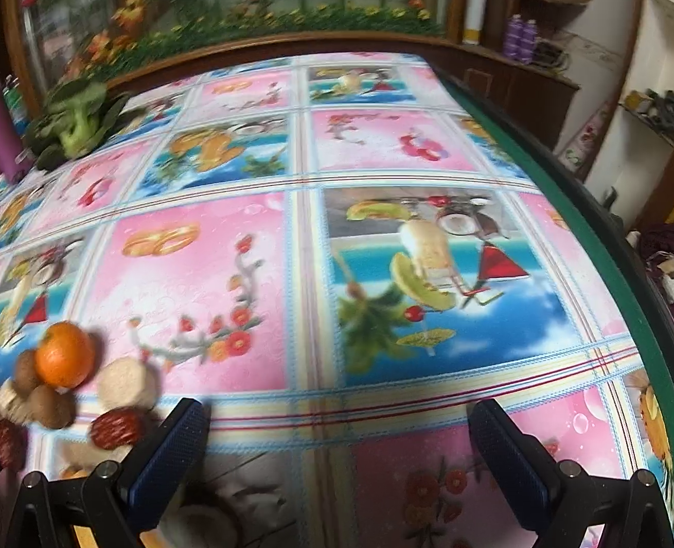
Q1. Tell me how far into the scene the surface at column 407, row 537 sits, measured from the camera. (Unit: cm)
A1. About 7.6 centimeters

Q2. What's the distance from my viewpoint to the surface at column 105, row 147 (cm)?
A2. About 28.5 centimeters

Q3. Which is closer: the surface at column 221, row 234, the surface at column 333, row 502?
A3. The surface at column 333, row 502

